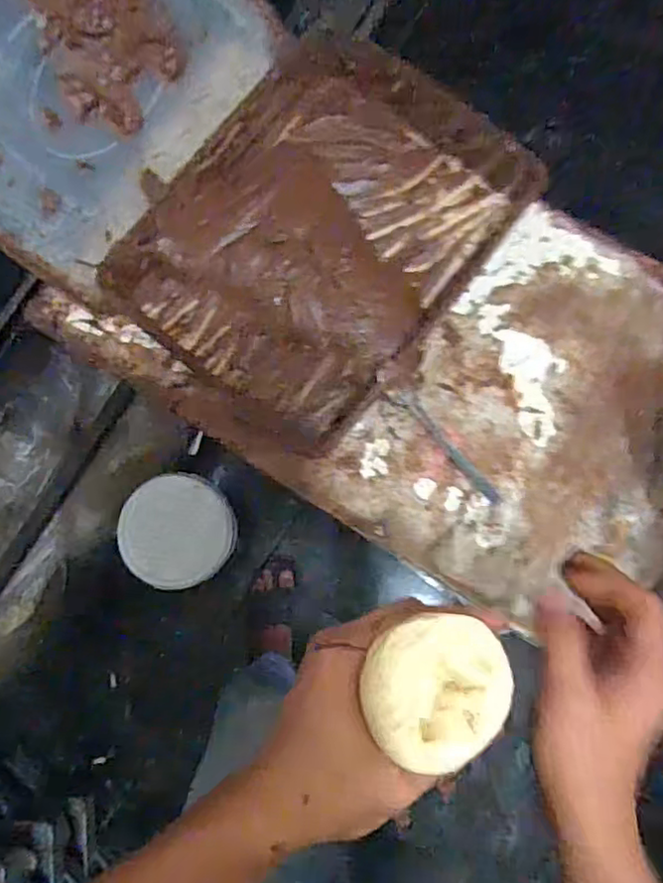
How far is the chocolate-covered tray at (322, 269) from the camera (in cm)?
64.5
